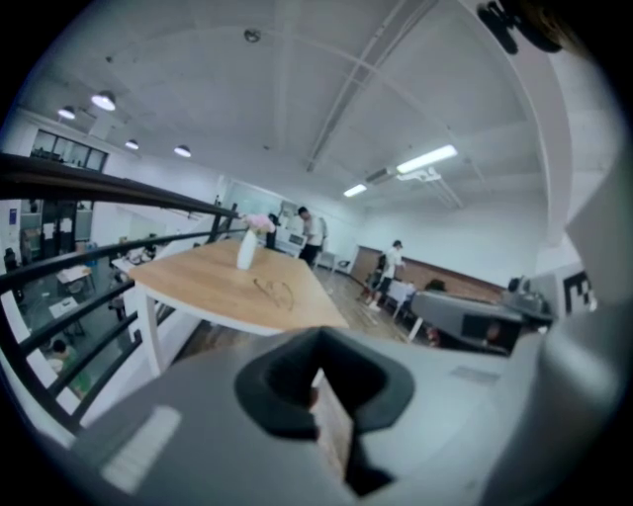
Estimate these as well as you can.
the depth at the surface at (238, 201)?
Approximately 4.94 meters.
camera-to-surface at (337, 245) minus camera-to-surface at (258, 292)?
About 5.46 meters.
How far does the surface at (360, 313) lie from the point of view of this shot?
Estimated at 2.59 meters.
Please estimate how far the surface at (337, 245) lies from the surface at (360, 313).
It's about 3.71 meters.
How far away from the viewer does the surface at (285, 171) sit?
About 4.87 meters.
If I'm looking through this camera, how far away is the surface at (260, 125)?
The camera is 2.99 meters from the surface at (260, 125).
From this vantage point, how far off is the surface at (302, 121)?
Estimated at 2.72 meters.
